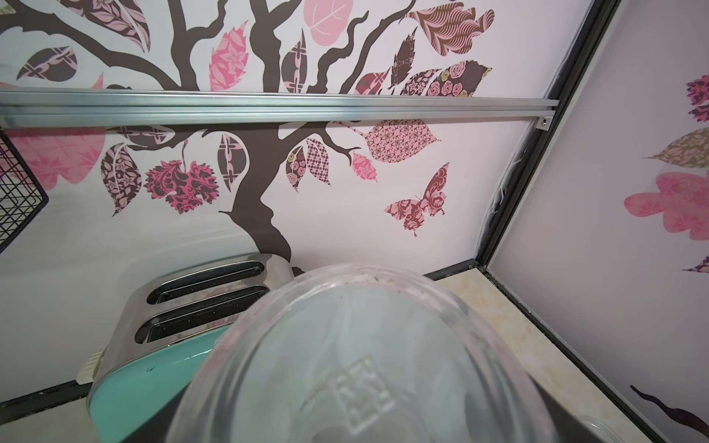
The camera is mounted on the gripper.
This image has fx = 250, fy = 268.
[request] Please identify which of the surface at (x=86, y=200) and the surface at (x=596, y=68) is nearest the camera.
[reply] The surface at (x=86, y=200) is nearer the lens.
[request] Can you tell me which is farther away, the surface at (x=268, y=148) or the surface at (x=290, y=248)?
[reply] I think the surface at (x=290, y=248).
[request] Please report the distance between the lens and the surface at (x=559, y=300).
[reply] The depth is 616 mm.
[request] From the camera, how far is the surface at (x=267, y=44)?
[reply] It's 306 mm away.
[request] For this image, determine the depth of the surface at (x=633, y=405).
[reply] I'd say 511 mm.
